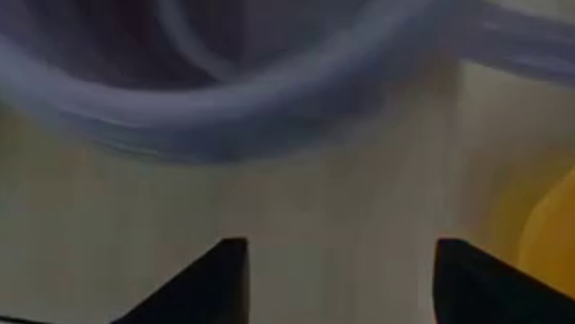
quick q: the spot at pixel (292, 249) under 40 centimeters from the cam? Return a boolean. true
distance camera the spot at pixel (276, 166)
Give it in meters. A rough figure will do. It's roughly 0.18 meters from the lens.
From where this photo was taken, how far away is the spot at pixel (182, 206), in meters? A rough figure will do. 0.18 meters or so.
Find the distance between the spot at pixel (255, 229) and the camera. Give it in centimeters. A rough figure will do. Close to 18 centimeters.
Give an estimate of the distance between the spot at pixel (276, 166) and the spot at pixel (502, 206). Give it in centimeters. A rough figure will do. roughly 17 centimeters
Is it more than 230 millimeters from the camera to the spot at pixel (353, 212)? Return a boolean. false
